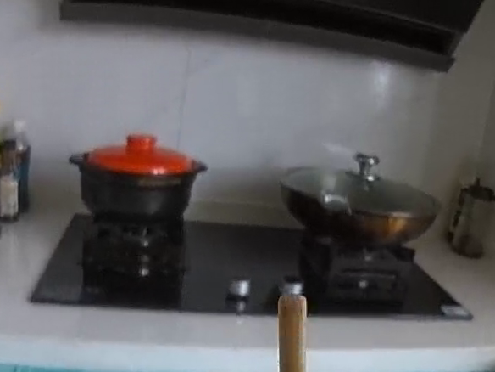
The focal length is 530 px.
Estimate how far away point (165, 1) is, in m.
0.963
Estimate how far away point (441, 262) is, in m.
1.182
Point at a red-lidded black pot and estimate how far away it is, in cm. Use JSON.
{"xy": [137, 183], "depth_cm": 84.2}
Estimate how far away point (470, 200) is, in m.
1.246
